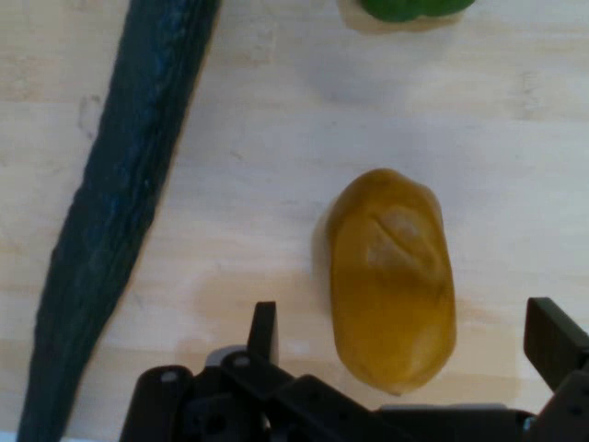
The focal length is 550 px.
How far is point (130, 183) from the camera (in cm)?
24.8
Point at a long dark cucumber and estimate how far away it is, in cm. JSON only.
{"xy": [115, 221], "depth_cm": 24.8}
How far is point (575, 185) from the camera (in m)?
0.269
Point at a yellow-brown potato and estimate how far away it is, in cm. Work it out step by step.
Pixel: (394, 276)
Edge pixels: (329, 287), (452, 276)
Size in pixels = sqrt((452 - 329)**2 + (287 - 276)**2) = 123 px
Physical size ~ 5.0 cm
Depth = focal length * physical size / size in pixels = 550 * 5.0 / 123 = 22.4 cm
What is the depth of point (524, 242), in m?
0.268
